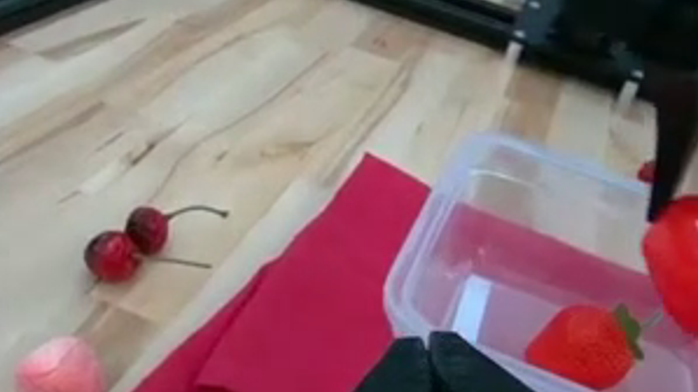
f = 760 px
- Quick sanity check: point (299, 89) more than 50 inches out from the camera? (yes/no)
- no
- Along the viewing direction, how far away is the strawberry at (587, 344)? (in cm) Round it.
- 31 centimetres
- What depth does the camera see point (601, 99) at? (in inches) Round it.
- 28 inches
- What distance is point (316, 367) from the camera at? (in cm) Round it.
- 32 centimetres
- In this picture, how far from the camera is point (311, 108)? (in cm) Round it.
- 54 centimetres
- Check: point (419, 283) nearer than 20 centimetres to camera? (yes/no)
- no
